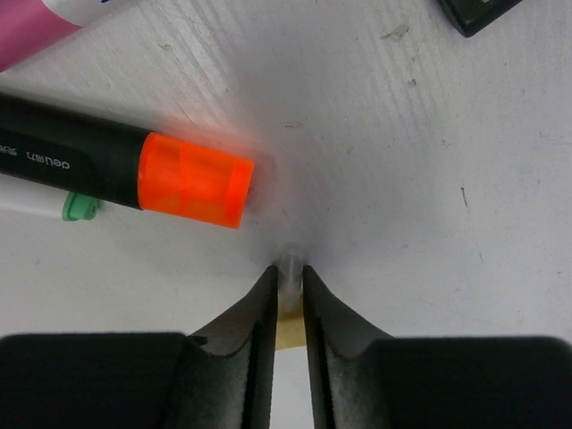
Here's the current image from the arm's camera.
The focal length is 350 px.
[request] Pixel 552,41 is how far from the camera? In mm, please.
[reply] 94 millimetres
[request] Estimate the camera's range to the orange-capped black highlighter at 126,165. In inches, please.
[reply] 4.0 inches
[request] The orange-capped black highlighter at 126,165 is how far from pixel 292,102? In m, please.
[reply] 0.052 metres
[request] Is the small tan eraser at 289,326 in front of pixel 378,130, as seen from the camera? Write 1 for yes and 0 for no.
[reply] 0
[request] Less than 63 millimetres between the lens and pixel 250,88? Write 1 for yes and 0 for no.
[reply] 0
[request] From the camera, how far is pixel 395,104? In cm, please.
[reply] 10.5 centimetres
